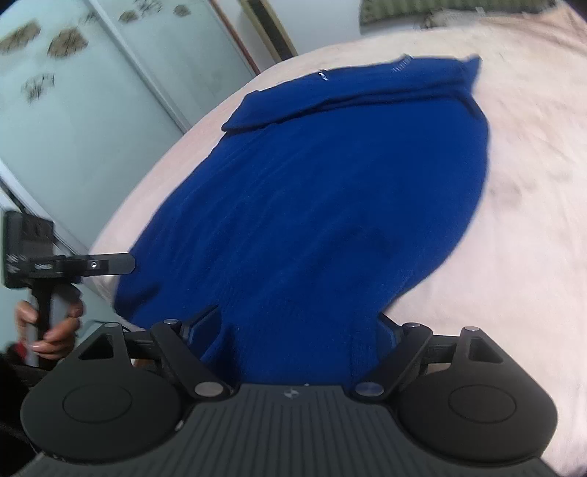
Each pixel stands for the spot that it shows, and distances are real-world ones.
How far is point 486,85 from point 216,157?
41.8cm

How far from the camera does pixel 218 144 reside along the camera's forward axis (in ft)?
1.48

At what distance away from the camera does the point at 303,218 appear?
8.74 inches

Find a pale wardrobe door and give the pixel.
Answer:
(73, 109)

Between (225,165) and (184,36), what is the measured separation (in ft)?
4.36

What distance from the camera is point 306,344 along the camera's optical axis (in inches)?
6.07

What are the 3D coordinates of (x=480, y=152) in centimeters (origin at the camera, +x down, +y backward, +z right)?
(-8.0, -18.4, 15.9)

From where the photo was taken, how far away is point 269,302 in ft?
0.59

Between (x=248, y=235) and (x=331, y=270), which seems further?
(x=248, y=235)

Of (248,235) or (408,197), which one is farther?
(248,235)

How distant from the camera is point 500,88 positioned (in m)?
0.24

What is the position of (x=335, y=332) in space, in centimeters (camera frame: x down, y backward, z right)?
(5.0, -15.1, 2.4)

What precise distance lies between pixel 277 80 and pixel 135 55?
0.78 meters

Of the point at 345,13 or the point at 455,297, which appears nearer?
the point at 455,297

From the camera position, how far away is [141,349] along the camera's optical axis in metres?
0.08

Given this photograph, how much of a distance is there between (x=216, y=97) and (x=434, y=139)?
143.0cm

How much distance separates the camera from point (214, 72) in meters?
1.28

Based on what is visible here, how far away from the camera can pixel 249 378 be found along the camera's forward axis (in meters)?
0.15
